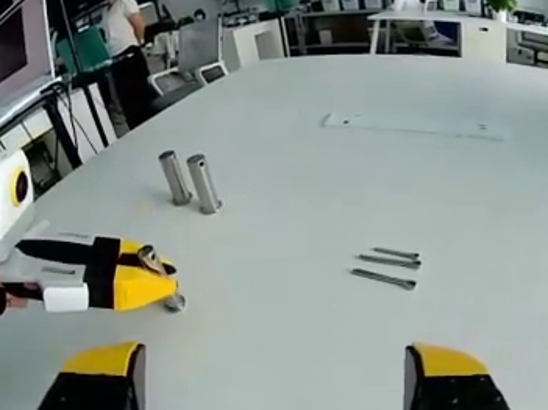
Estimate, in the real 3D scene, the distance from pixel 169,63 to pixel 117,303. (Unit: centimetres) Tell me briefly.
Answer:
395.6 cm
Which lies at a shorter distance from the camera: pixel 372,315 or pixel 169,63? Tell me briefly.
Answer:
Pixel 372,315, it seems.
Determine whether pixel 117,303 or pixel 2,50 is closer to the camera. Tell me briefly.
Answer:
Pixel 117,303 is in front.
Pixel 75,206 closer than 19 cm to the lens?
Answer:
No
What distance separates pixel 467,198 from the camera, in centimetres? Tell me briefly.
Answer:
Maybe 30.4 cm.
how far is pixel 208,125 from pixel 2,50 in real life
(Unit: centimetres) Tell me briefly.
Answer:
I'd say 62.1 cm.
